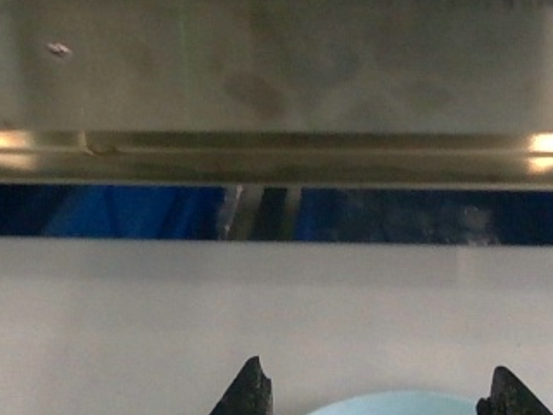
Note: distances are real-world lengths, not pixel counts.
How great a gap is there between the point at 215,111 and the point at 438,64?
10.2 centimetres

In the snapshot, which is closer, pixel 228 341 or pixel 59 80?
pixel 59 80

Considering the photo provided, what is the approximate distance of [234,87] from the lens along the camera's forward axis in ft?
1.034

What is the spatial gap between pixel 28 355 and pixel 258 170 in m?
0.166

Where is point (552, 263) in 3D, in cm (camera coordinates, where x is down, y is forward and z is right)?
(3.3, 40.4, 16.3)

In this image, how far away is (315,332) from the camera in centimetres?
38.2

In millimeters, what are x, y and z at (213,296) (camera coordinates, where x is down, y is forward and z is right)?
(52, 407, -37)

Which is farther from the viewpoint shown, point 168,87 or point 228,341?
point 228,341

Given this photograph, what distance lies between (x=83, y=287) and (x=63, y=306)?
0.055ft

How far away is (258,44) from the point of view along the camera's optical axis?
0.301 meters

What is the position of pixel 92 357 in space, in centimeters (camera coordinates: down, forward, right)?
(8.2, 38.2, -10.0)

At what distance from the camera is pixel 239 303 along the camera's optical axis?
40.1 centimetres

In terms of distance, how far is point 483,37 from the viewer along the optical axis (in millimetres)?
287

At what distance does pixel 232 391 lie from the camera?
0.286 ft

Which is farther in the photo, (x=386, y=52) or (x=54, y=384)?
(x=54, y=384)

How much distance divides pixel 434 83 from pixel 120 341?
21.9 cm

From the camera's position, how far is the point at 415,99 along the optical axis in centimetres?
30.8

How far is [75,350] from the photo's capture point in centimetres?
38.6

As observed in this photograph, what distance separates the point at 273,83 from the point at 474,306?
175 millimetres

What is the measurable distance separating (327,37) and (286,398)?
7.07 inches

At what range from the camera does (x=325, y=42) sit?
0.974 feet
